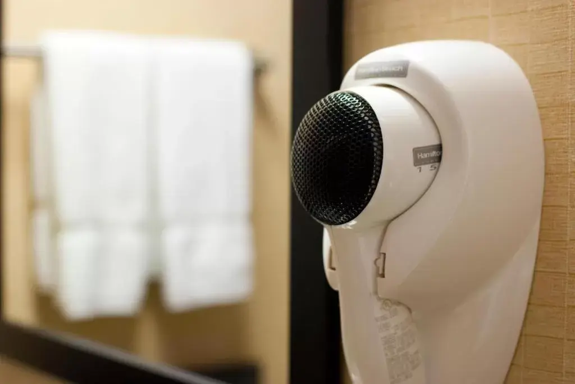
Question: Estimate how far from the lens the spot at pixel (523, 204) is.
a: 26.9 cm
b: 115.1 cm
c: 55.7 cm
d: 13.0 cm
Answer: c: 55.7 cm

Question: Estimate how far from the lens the black mesh nozzle is.
a: 52.7 cm
b: 17.2 cm
c: 9.8 cm
d: 30.1 cm
Answer: a: 52.7 cm

Question: Estimate how far from the lens the brand label on hair dryer at (382, 69) is.
a: 84.4 cm
b: 126.3 cm
c: 37.7 cm
d: 56.4 cm
Answer: d: 56.4 cm

Question: Estimate how far from the lens the spot at pixel (306, 64) is.
a: 18.8 cm
b: 9.9 cm
c: 67.5 cm
d: 35.6 cm
Answer: c: 67.5 cm

Question: Estimate how far from the lens the spot at pixel (318, 56) is.
a: 37.4 cm
b: 66.9 cm
c: 119.7 cm
d: 213.9 cm
Answer: b: 66.9 cm

Question: Estimate how far from the lens the spot at pixel (345, 265) is.
a: 124.0 cm
b: 56.1 cm
c: 83.4 cm
Answer: b: 56.1 cm

Question: Please determine how far apart the spot at pixel (306, 64) and the black mesh nozzle at (337, 158) are.
a: 16.4 cm
b: 23.4 cm
Answer: a: 16.4 cm

